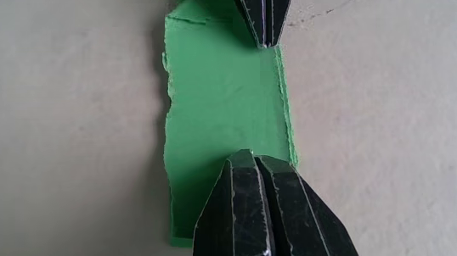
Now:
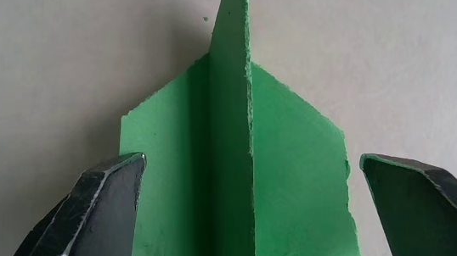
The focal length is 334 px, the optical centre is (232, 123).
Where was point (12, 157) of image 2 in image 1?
[42, 10]
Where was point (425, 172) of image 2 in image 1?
on the gripper
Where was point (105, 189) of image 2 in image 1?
on the gripper
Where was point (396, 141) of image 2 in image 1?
out of view
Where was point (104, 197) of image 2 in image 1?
on the gripper
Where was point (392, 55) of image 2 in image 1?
out of view
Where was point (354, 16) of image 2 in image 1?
out of view
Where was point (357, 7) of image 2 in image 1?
out of view
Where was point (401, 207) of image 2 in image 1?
on the gripper
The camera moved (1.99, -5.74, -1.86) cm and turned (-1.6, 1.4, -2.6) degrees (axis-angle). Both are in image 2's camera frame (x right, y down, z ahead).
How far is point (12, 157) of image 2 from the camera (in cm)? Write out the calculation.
In image 1: (42, 10)
Lens distortion: small
With the camera's turn undone = (42, 10) rotated by (1.6, -1.4, 2.6) degrees = (35, -11)
Disparity in y = -11 - 157 = -168 px
Pixels from centre = -11 - 123 = -134 px
Depth = (focal length * move down - pixels from centre * move ahead) / disparity = (334 * (-5.74) - (-134) * (-1.86)) / (-168) = (-1917.16 - 249.24) / (-168) = -2166.4 / (-168) = 12.9 cm
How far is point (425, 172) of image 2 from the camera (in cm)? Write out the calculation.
In image 1: it moves with the camera, so can't triangulate
Depth by eye: about 7.7 cm
